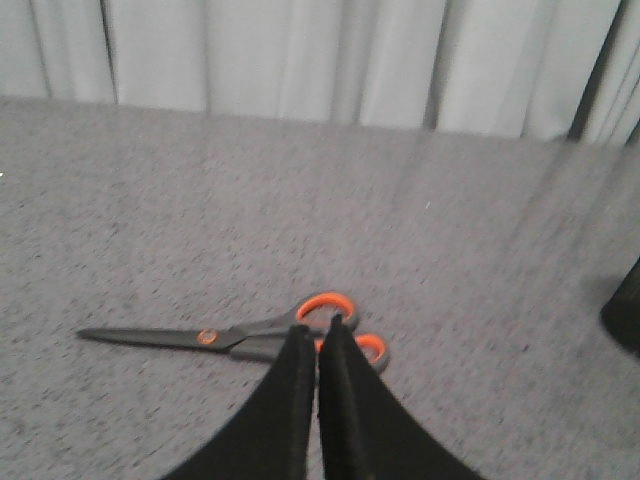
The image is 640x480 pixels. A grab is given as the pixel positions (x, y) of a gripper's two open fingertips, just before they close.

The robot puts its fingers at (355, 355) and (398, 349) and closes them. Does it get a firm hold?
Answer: Yes

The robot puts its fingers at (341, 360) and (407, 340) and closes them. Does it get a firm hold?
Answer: Yes

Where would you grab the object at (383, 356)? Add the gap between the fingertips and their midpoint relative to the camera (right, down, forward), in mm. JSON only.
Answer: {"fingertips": [[357, 357], [398, 348]], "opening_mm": 32, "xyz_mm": [39, 91, 338]}

